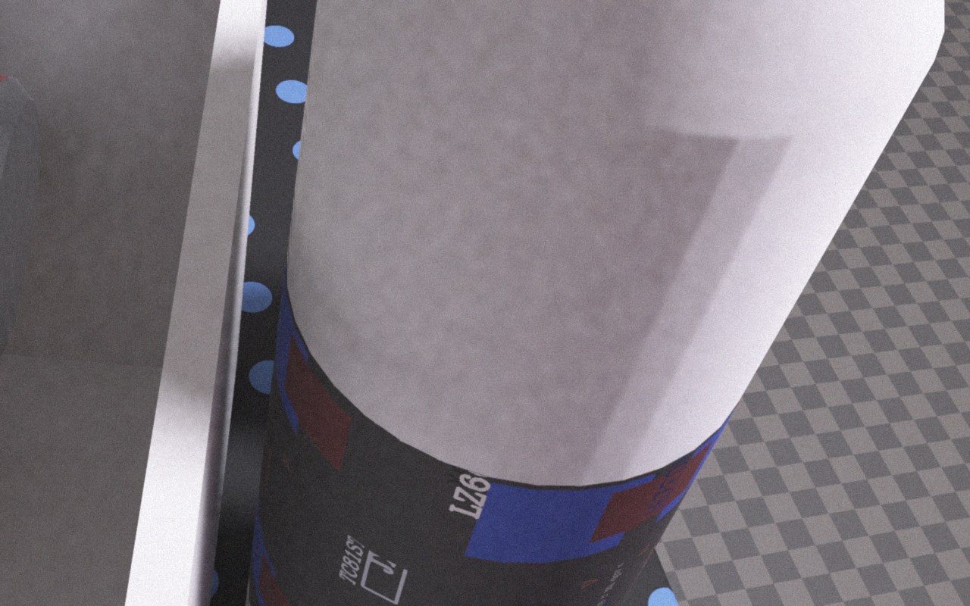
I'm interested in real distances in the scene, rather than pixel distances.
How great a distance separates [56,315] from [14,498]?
54 mm

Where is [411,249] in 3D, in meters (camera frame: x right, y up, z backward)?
(-0.010, 0.007, -0.182)

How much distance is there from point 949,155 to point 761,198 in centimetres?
174.8

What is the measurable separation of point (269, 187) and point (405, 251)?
286 mm

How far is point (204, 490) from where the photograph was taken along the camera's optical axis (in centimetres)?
19.5

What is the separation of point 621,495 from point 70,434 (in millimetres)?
212

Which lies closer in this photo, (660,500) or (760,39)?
(760,39)

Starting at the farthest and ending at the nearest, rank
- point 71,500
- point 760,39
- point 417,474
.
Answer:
point 71,500
point 417,474
point 760,39

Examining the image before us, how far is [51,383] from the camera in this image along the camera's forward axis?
0.386 meters

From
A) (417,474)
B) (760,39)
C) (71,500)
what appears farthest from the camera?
(71,500)

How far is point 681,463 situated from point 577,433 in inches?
1.21

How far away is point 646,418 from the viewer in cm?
20.1

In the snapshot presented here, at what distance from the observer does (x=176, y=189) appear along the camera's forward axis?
1.116ft

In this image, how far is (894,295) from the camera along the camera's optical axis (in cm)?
158.8

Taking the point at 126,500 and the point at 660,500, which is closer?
the point at 660,500

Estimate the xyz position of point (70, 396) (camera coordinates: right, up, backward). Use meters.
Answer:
(-0.123, -0.028, -0.384)

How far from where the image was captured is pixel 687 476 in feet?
0.770

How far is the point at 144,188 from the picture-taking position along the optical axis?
339 millimetres

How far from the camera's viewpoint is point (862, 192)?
1.705 metres

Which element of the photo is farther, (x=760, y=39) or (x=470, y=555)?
(x=470, y=555)

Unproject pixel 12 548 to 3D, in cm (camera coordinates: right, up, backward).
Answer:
(-12.7, -6.6, -35.0)

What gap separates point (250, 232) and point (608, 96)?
1.006ft

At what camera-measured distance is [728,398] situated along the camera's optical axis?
0.215 metres
